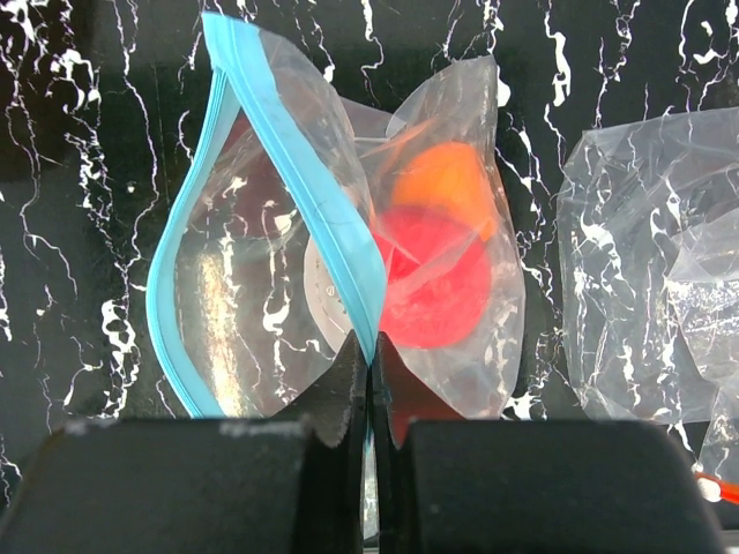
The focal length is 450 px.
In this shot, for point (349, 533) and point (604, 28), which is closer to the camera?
point (349, 533)

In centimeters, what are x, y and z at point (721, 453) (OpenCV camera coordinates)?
(28.2, 13.9, 36.3)

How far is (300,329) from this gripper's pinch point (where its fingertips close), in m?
0.22

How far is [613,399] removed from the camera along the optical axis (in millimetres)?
368

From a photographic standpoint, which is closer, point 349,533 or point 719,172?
point 349,533

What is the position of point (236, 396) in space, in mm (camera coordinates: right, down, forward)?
(-113, 94, 369)

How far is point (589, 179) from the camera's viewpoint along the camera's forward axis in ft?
1.13

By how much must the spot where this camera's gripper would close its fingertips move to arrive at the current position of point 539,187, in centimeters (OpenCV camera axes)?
(12.9, -9.2, 19.8)

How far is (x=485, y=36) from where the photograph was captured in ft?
1.09

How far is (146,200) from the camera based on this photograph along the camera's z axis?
34.8 cm

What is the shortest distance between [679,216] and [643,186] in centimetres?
3.7

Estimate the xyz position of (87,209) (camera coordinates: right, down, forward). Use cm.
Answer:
(-22.4, -5.7, 34.9)

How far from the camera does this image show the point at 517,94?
33.8 centimetres

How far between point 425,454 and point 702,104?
0.42 metres

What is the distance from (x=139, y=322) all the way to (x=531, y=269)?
316mm

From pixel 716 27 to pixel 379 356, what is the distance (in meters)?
0.39

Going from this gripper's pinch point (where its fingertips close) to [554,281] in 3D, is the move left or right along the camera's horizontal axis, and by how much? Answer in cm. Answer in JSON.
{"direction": "right", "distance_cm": 14.5}

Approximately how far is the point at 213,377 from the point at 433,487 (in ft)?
1.20

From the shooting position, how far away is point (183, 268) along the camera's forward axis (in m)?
0.35

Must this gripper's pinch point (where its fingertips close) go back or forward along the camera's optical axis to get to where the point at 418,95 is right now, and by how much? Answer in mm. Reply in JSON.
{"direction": "forward", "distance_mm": 188}

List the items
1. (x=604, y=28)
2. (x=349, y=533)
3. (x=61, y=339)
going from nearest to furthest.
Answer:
(x=349, y=533) < (x=604, y=28) < (x=61, y=339)

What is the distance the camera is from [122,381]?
36.8cm

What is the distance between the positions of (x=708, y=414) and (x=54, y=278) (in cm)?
53.5

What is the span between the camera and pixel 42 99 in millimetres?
338

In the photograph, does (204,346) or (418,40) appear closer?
(418,40)

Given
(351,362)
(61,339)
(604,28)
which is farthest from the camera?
(61,339)

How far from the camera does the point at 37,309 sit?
1.179 feet
